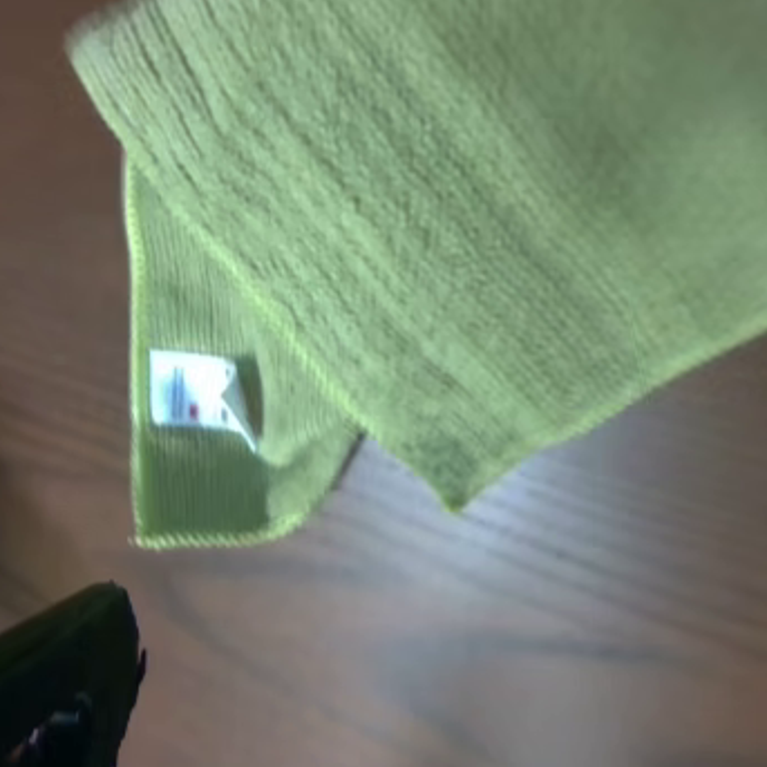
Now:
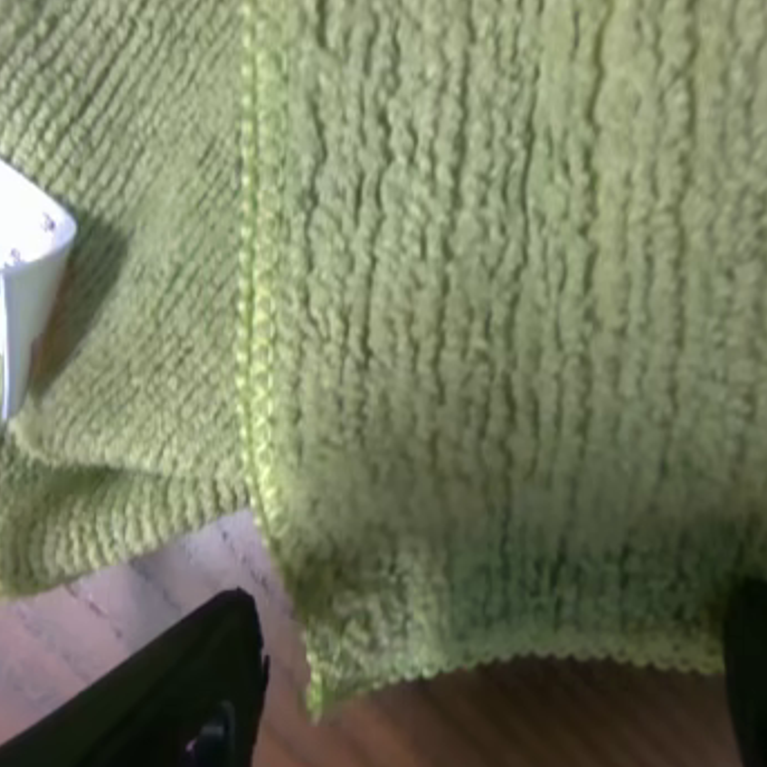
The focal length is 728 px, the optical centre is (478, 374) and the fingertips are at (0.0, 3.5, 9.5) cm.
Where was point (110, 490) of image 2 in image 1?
[309, 450]
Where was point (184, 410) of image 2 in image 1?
[307, 407]
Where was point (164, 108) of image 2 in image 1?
[231, 304]
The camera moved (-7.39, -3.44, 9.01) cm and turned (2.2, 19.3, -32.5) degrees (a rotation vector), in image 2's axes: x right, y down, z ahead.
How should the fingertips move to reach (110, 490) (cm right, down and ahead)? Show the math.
Same point in image 1: (309, 450)
Lens distortion: small
Corrected for the turn = (309, 450) rotated by (-2.2, -19.3, 32.5) degrees = (4, 296)
Shift in y = 296 - 490 = -194 px
Pixels from centre = 296 - 374 = -78 px
Depth = (focal length × move down - pixels from centre × move ahead) / shift = (728 × (-3.44) - (-78) × 9.01) / (-194) = (-2504.32 - (-702.78)) / (-194) = -1801.54 / (-194) = 9.3 cm
Right of the camera = (x - centre x) × depth / focal length = (110 - 478) × 9.3 / 728 = -4.7 cm
Down from the camera = (y - centre y) × depth / focal length = (490 - 374) × 9.3 / 728 = 1.5 cm
From the fingertips = (right, down, depth) - fingertips = (-4.7, 1.5, 9.3) - (0.0, 3.5, 9.5) = (-4.7, -2.0, -0.2) cm
Between the fingers? no
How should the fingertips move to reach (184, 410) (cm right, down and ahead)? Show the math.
Same point in image 1: (307, 407)
Lens distortion: small
Corrected for the turn = (307, 407) rotated by (-2.2, -19.3, 32.5) degrees = (31, 254)
Shift in y = 254 - 410 = -156 px
Pixels from centre = 254 - 374 = -120 px
Depth = (focal length × move down - pixels from centre × move ahead) / shift = (728 × (-3.44) - (-120) × 9.01) / (-156) = (-2504.32 - (-1081.2)) / (-156) = -1423.12 / (-156) = 9.1 cm
Right of the camera = (x - centre x) × depth / focal length = (184 - 478) × 9.1 / 728 = -3.7 cm
Down from the camera = (y - centre y) × depth / focal length = (410 - 374) × 9.1 / 728 = 0.4 cm
From the fingertips = (right, down, depth) - fingertips = (-3.7, 0.4, 9.1) - (0.0, 3.5, 9.5) = (-3.7, -3.1, -0.4) cm
Between the fingers? no
